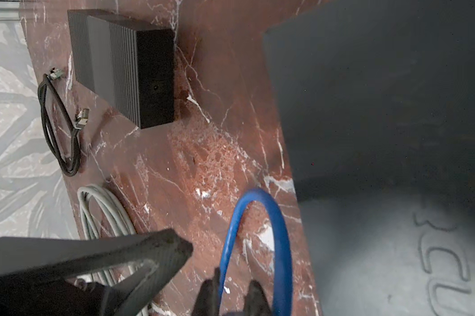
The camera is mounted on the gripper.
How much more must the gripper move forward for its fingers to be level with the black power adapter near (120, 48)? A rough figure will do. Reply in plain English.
The remaining forward travel before the fingers are even with the black power adapter near (120, 48) is 0.16 m.
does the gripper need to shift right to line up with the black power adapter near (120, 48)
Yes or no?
No
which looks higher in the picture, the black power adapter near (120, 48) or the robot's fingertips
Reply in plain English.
In the picture, the black power adapter near (120, 48) appears higher than the robot's fingertips.
